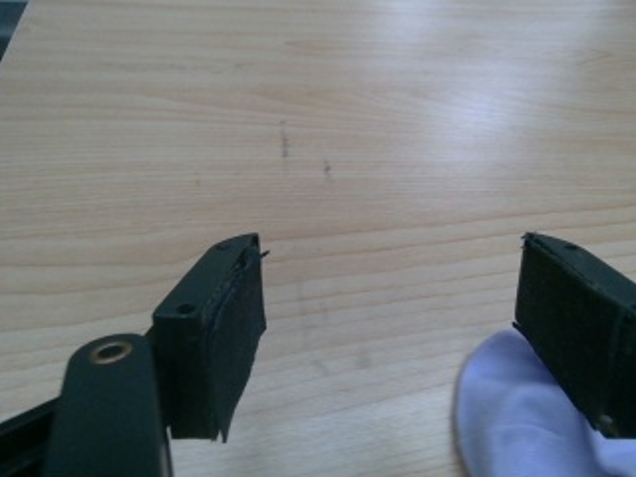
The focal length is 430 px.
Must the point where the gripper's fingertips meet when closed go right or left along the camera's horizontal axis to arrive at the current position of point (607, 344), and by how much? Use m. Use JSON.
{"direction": "right", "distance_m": 0.032}

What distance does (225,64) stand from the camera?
267 millimetres

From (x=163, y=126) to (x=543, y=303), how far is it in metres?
0.204

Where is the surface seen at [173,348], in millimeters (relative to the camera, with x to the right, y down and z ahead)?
(-23, 18, 70)

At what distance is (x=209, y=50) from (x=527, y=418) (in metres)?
0.263

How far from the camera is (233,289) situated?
8.3cm

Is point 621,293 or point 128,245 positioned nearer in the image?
point 621,293

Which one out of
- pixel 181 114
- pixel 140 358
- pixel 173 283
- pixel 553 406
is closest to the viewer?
pixel 140 358

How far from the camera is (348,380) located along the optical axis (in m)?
0.159

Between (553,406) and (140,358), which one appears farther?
(553,406)

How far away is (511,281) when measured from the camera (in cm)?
18.9

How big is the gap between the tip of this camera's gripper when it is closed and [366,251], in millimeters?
81

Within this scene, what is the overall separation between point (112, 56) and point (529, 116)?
0.257 m

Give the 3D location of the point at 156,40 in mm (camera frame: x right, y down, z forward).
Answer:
(-101, -124, 276)

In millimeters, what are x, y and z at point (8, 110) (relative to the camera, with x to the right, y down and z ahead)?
(-156, -65, 228)

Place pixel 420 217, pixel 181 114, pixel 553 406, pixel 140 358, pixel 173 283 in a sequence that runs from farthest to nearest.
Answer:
pixel 181 114
pixel 420 217
pixel 173 283
pixel 553 406
pixel 140 358

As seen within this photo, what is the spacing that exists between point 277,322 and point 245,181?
0.249 ft

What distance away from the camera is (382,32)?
307 millimetres

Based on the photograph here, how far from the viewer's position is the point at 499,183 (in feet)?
0.740

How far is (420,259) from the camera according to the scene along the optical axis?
0.193 m

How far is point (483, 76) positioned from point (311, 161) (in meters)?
0.149

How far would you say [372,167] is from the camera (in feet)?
0.736

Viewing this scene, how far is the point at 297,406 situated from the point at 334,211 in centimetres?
9.0

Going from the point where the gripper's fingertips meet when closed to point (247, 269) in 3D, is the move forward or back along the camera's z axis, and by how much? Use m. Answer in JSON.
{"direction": "back", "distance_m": 0.023}

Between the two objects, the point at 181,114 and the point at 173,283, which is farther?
the point at 181,114

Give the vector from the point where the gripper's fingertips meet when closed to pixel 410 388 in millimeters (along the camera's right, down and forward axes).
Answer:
(17, 48, 45)

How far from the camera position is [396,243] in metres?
0.197
